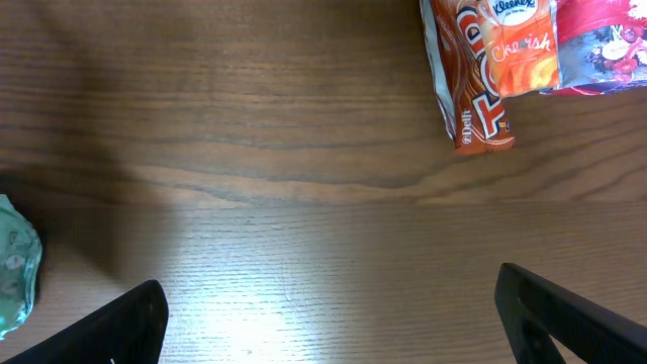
Prompt: If the robot shifts sideways to the camera's right, does it go toward or away from the orange-red packet at (518, 23)?
Response: toward

Prompt: Would a hand coming straight in from the left edge of the frame pass the orange-red packet at (518, 23)'s horizontal position before reaching the teal packet at (21, 248)'s?
Response: no

Prompt: A graduated filter darkens the photo progressively toward its bottom edge. Which of the orange-red packet at (518, 23) or the teal packet at (21, 248) gets darkened more?
Response: the teal packet

Prompt: Scanning the photo from its right edge to its left, does the centre come before or after the teal packet at (21, 248)?
Response: before

Prompt: If the picture were flipped upside down, would the teal packet at (21, 248) be above the orange-red packet at (518, 23)?
Response: yes

